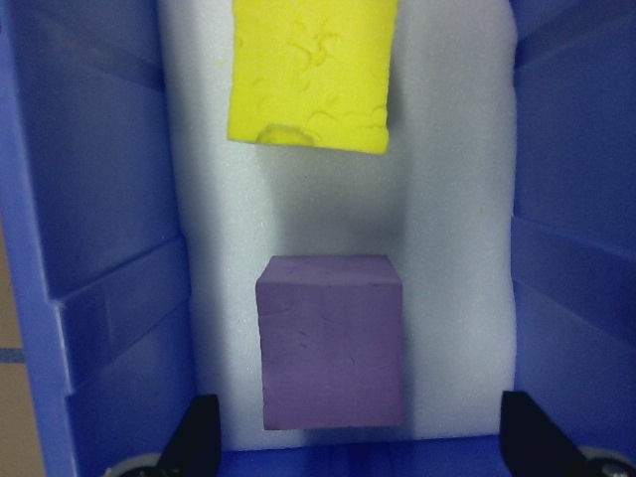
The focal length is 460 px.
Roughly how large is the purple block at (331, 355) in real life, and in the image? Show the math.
True span ≈ 7.7 cm
Endpoints: (328, 256), (334, 428)
Apparent span = √((334 − 328)² + (428 − 256)²) = 172 px
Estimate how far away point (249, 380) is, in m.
0.246
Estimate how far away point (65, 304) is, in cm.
14.1
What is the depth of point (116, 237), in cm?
17.6
